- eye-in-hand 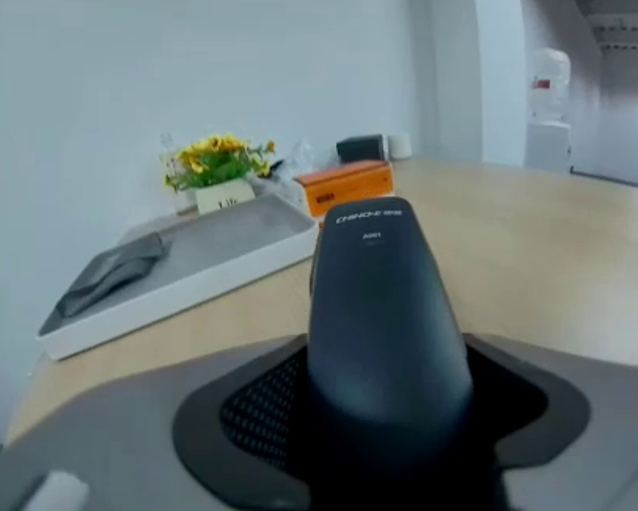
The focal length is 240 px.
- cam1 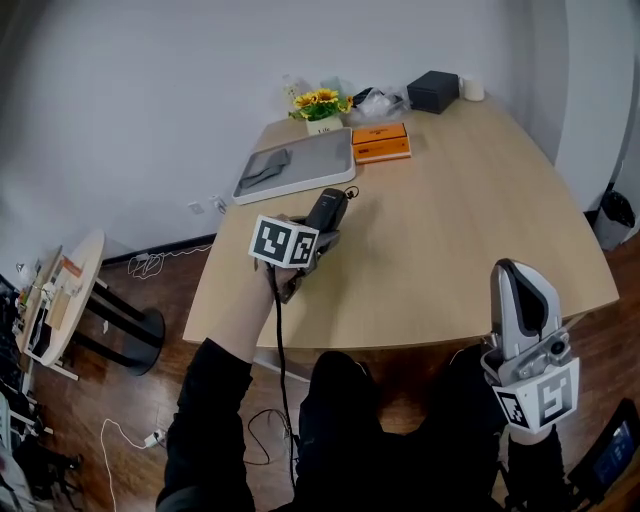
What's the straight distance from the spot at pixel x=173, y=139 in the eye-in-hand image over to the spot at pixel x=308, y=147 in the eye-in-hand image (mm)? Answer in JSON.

{"value_mm": 421}

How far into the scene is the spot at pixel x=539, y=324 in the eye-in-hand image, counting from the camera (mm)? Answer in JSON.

{"value_mm": 121}

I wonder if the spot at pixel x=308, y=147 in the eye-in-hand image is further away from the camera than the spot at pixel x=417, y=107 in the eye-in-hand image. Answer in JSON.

{"value": false}

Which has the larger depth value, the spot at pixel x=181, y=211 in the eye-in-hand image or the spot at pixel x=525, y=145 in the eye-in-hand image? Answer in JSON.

{"value": "spot at pixel x=525, y=145 in the eye-in-hand image"}

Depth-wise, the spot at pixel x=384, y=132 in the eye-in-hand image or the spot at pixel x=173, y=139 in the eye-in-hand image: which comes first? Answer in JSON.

{"value": "spot at pixel x=173, y=139 in the eye-in-hand image"}

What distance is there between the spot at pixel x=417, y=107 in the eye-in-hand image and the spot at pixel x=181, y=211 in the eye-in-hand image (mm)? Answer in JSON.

{"value_mm": 996}

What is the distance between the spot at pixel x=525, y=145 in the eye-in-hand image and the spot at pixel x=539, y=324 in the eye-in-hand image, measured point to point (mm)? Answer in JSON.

{"value_mm": 1524}

